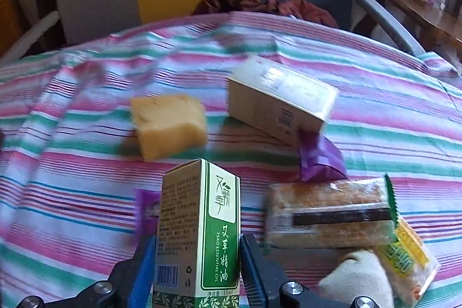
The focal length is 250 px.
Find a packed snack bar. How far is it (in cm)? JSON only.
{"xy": [327, 215], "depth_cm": 15.6}
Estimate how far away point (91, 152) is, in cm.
24.8
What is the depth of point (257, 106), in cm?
21.9
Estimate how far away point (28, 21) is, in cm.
103.7
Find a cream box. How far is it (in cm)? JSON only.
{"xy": [283, 102], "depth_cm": 19.5}
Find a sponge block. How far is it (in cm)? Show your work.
Pixel: (169, 126)
Edges: (135, 130), (206, 119)
Size in pixels = √((206 − 135)² + (130 − 119)²) = 72 px
True size ≈ 6.7 cm
Depth = focal length × true size / size in pixels = 250 × 6.7 / 72 = 23.3 cm
